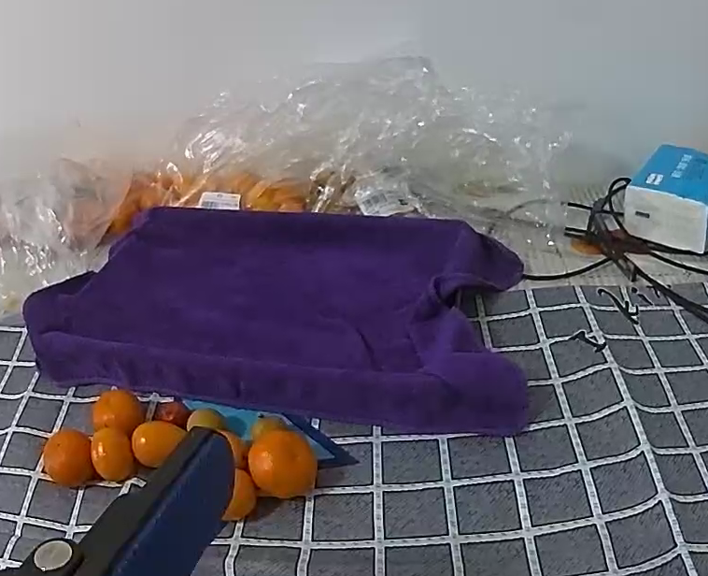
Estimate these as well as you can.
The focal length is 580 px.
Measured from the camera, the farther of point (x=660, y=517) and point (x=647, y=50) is point (x=647, y=50).
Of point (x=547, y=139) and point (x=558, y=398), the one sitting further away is point (x=547, y=139).
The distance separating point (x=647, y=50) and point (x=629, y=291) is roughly 30.5 cm.
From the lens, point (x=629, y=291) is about 45.4 cm away.
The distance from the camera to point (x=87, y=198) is 58.5 cm.
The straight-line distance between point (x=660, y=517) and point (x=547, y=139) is 39.9 cm.
